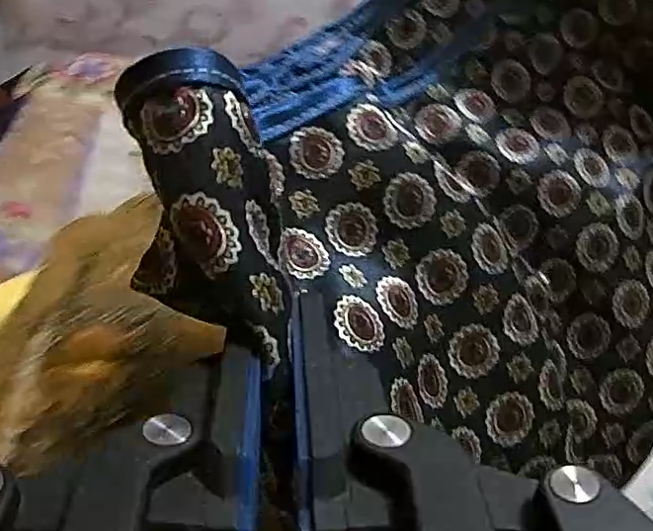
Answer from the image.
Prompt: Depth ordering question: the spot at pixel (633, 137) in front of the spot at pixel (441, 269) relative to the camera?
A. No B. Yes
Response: A

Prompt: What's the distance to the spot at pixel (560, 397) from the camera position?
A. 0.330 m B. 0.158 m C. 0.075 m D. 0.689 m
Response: B

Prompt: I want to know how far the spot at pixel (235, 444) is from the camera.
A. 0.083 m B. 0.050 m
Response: A

